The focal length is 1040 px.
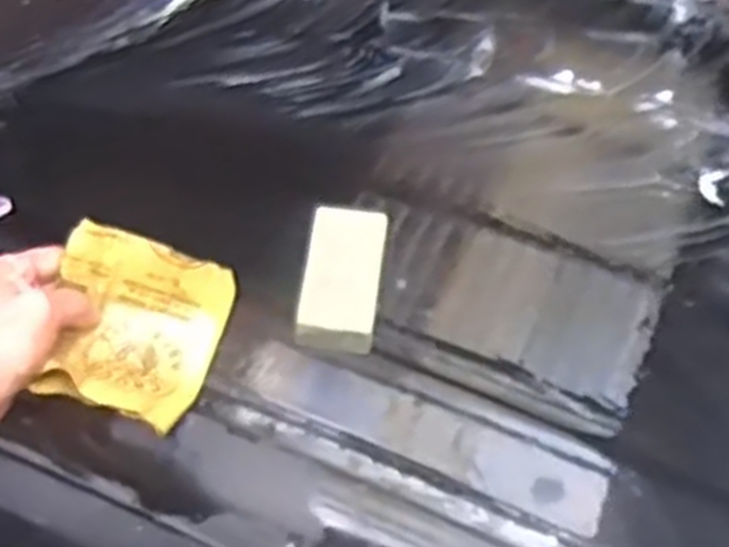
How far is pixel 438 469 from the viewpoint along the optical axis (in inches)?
26.33

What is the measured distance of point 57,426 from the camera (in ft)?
2.277

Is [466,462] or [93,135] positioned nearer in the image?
[466,462]

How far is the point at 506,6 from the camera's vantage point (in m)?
0.880

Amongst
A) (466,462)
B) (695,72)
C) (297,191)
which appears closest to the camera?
(466,462)

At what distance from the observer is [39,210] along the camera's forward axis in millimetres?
757

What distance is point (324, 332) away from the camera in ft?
2.229

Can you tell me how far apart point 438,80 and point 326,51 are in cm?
9.5

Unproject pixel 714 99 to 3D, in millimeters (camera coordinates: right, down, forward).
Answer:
(274, -137, 838)

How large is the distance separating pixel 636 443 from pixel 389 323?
17.4cm

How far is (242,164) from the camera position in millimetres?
778

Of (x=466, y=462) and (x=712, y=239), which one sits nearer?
(x=466, y=462)

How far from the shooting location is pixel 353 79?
2.712 ft

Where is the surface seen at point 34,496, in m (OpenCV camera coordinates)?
(-0.221, 0.149, 0.688)

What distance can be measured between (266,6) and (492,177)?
25.5 centimetres

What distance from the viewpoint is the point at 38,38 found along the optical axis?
33.46 inches

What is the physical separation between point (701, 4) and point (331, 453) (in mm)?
510

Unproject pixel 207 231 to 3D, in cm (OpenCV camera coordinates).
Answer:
(-11.2, -3.0, 73.7)

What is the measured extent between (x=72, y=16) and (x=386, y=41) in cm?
26.9

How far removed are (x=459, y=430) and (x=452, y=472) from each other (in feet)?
0.088

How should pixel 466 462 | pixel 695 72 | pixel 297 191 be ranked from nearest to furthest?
pixel 466 462
pixel 297 191
pixel 695 72

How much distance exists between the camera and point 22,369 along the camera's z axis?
0.614 meters

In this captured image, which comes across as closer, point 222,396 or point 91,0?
point 222,396
